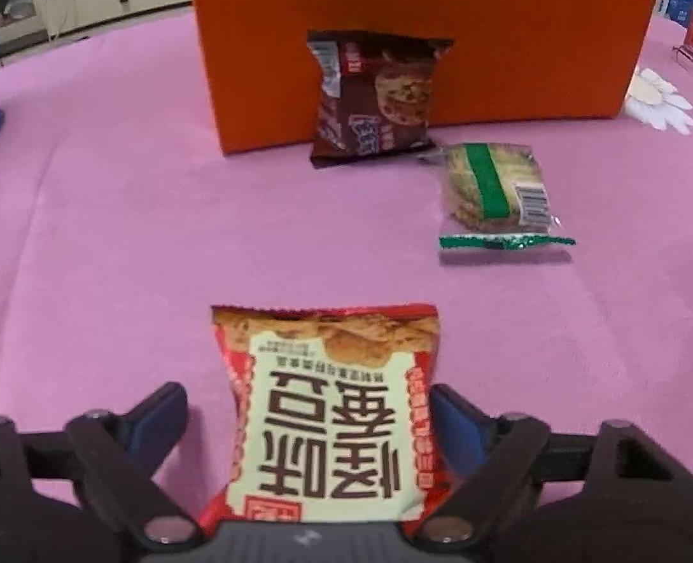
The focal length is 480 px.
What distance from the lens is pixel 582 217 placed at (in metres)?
0.232

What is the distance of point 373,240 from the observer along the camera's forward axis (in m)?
0.217

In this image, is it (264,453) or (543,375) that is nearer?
(264,453)

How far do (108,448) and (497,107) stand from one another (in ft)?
0.904

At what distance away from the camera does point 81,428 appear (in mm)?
86

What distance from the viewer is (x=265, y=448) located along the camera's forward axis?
0.419 feet

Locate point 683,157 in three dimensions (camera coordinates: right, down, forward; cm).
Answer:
(25.5, -9.1, 28.1)

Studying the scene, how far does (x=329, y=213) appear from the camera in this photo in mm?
228

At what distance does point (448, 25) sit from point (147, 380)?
8.74 inches

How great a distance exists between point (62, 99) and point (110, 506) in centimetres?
36.6

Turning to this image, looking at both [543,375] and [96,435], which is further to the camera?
[543,375]

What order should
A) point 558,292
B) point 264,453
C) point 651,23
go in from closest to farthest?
point 264,453 → point 558,292 → point 651,23

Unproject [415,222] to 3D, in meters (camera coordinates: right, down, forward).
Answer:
(0.034, -0.028, 0.226)

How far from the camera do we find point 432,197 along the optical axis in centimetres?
23.7

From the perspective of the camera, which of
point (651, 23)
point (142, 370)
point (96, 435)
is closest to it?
point (96, 435)

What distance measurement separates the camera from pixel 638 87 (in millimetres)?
347

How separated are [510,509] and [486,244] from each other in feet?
0.479

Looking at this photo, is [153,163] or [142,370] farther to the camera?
[153,163]

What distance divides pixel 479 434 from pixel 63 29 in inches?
65.09

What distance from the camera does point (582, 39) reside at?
239mm

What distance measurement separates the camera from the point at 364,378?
0.478 feet

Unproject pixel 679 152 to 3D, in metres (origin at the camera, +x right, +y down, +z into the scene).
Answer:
(0.254, -0.096, 0.285)

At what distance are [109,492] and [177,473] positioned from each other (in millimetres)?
91
